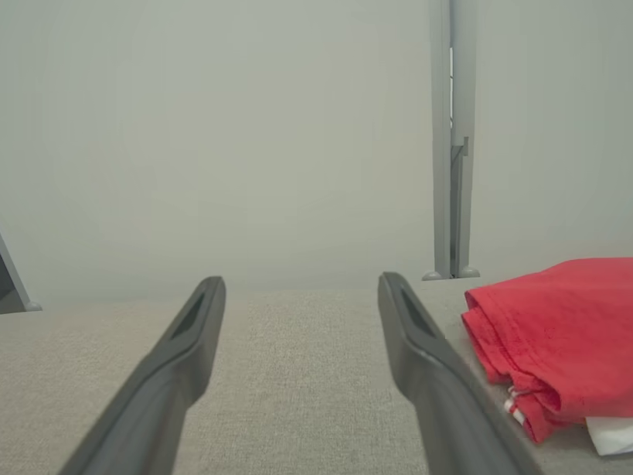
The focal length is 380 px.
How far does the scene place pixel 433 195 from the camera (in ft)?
2.423

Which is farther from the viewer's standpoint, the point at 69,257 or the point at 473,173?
the point at 69,257

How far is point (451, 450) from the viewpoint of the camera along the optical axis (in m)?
0.063

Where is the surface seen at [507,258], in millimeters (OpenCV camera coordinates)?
(379, 42, 775)

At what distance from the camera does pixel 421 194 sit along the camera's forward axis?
738 mm

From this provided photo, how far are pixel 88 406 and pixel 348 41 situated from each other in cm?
64.1

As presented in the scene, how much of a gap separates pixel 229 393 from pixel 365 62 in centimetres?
57.9

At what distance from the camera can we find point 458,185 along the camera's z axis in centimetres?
73.2

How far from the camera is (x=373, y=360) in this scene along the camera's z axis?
33.9cm

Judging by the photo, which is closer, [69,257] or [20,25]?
[20,25]

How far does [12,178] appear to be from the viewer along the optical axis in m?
0.769

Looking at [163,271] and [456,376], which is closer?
[456,376]

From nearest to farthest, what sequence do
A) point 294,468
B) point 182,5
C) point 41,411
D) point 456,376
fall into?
point 456,376 → point 294,468 → point 41,411 → point 182,5

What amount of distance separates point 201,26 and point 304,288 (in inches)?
20.70

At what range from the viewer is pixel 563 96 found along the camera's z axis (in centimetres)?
66.4

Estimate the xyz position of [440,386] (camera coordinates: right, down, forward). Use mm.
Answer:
(24, 29, 73)

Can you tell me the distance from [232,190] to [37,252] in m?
0.489

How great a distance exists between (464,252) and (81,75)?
0.805 metres

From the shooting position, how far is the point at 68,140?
0.733 metres

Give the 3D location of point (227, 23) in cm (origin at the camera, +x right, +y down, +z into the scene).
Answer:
(-15.2, -36.5, 65.5)

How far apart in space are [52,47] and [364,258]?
707mm

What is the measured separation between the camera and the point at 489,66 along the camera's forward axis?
65.9cm

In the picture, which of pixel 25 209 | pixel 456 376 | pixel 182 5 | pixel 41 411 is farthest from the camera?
pixel 25 209
